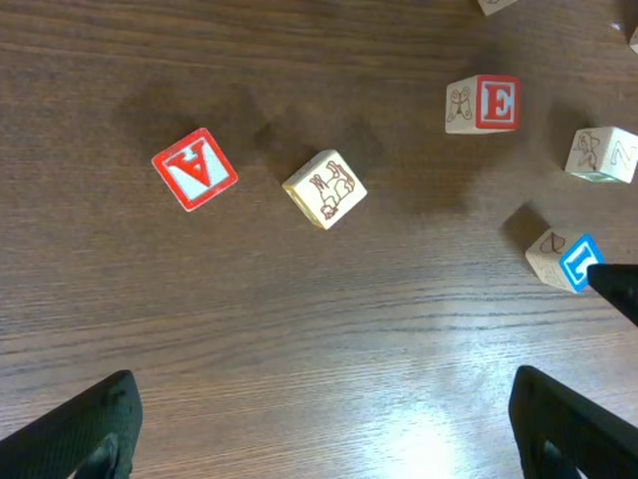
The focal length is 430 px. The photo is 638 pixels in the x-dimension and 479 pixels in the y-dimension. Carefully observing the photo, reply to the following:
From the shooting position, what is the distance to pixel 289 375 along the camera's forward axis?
0.882 ft

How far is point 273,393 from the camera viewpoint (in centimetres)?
26.7

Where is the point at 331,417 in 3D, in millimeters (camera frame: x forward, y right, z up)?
(281, 8, -116)

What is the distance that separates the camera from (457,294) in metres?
0.29

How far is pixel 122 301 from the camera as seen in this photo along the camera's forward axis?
9.27 inches

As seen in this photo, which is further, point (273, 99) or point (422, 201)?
point (422, 201)

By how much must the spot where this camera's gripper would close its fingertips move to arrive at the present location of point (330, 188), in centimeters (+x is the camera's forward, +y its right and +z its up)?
(13.1, 0.5, 6.1)

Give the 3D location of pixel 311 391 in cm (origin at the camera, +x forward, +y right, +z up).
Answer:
(27.5, -0.5, -9.7)

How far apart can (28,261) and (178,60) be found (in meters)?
0.13

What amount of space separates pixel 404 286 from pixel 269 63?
159mm

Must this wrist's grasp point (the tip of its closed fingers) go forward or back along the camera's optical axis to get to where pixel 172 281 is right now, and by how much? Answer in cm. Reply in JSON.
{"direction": "forward", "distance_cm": 14.6}

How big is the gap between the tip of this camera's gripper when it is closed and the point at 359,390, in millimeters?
202

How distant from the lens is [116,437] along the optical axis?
0.282ft

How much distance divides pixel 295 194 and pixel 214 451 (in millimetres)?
164

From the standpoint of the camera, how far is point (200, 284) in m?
0.25

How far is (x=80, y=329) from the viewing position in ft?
0.76

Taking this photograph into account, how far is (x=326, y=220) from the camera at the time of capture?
228mm

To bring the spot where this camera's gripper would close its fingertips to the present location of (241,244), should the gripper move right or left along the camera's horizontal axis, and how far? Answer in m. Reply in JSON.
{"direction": "left", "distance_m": 0.045}

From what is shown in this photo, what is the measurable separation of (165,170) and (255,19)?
0.10 meters

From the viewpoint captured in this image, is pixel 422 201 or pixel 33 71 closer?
pixel 33 71

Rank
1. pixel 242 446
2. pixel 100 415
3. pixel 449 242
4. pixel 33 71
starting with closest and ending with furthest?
1. pixel 100 415
2. pixel 33 71
3. pixel 242 446
4. pixel 449 242

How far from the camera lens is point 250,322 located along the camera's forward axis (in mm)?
257

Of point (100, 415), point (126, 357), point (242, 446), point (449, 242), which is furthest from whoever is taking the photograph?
point (449, 242)

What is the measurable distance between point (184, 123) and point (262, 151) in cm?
4.4

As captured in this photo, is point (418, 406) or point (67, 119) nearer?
point (67, 119)

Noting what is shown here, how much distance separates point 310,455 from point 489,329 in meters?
0.15

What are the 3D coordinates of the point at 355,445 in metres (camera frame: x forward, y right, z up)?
(0.289, 0.025, -0.139)
